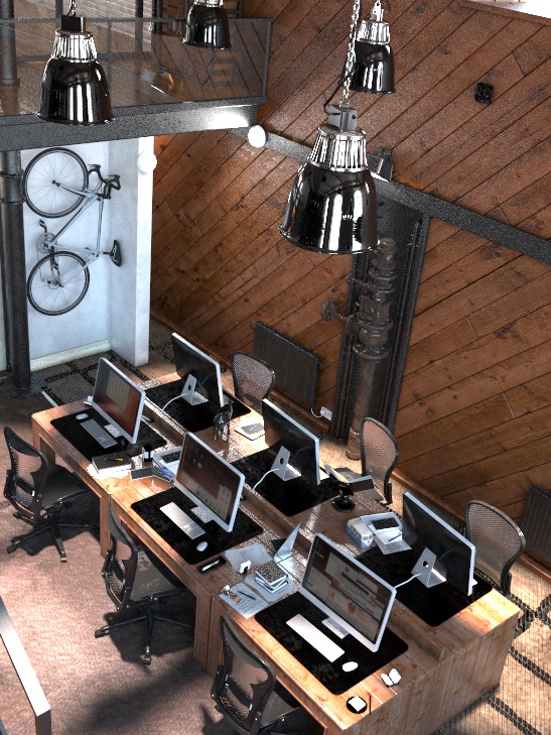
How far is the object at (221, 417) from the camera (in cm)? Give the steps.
Opposite edges: (228, 398), (223, 440)
Real size: about 37.0 cm
Apparent size = sqrt((228 - 223)^2 + (440 - 398)^2) = 42 px
Focal length: about 890 px
Distance from the camera = focal length * real size / apparent size = 890 * 37.0 / 42 = 784.0 cm
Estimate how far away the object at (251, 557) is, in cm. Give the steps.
Opposite edges: (229, 562), (266, 549)
Real size: about 28.6 cm
Apparent size = sqrt((266 - 229)^2 + (562 - 549)^2) = 39 px
Distance from the camera = focal length * real size / apparent size = 890 * 28.6 / 39 = 652.7 cm
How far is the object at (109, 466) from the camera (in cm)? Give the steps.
Opposite edges: (91, 466), (133, 464)
Real size: about 34.4 cm
Apparent size = sqrt((133 - 91)^2 + (466 - 464)^2) = 42 px
Distance from the camera = focal length * real size / apparent size = 890 * 34.4 / 42 = 729.0 cm
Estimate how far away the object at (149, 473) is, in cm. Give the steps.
Opposite edges: (130, 473), (174, 475)
Real size: about 35.8 cm
Apparent size = sqrt((174 - 130)^2 + (475 - 473)^2) = 44 px
Distance from the camera = focal length * real size / apparent size = 890 * 35.8 / 44 = 724.1 cm
